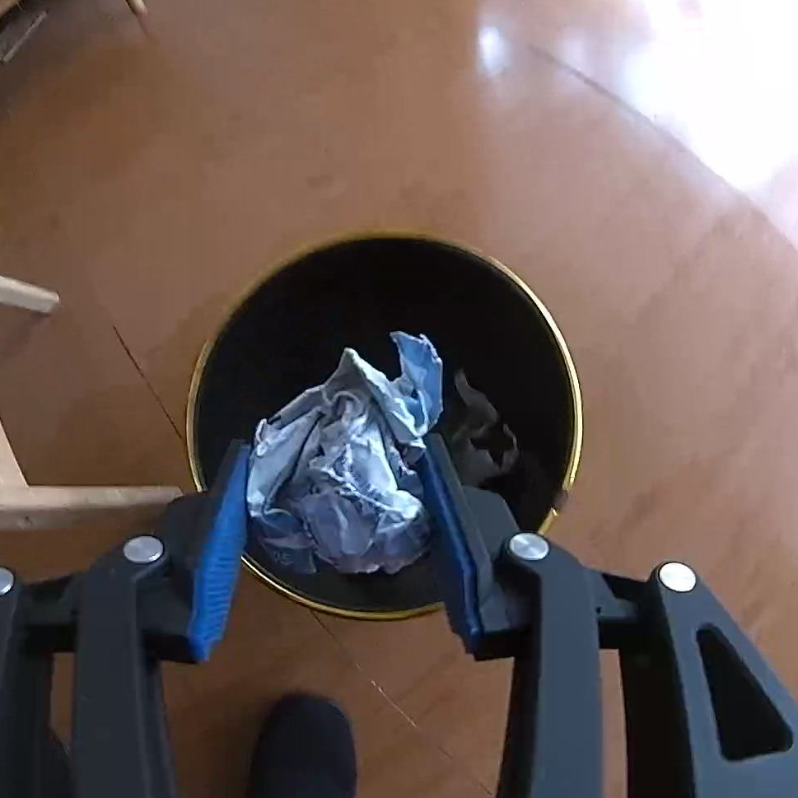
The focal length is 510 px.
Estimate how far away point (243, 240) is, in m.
0.673
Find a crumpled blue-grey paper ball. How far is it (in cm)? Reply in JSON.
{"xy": [350, 459], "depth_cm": 10.1}
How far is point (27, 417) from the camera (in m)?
0.644
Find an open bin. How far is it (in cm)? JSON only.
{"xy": [548, 319], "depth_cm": 28.9}
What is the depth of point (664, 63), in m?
0.663
